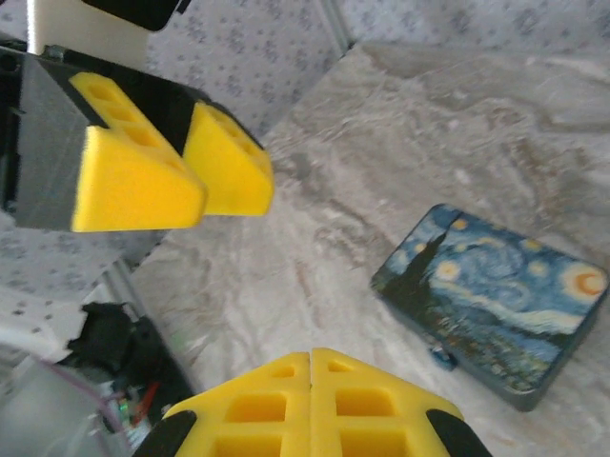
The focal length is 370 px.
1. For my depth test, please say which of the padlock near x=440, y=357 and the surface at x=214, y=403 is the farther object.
The padlock near x=440, y=357 is deeper.
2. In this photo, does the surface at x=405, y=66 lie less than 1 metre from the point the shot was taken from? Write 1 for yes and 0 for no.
1
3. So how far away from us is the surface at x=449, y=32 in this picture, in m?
The camera is 0.688 metres from the surface at x=449, y=32.
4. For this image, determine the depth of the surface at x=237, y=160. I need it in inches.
Around 6.1 inches.
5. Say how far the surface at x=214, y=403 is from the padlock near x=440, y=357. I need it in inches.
Looks like 13.6 inches.
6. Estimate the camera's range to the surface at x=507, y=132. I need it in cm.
That's 51.9 centimetres.
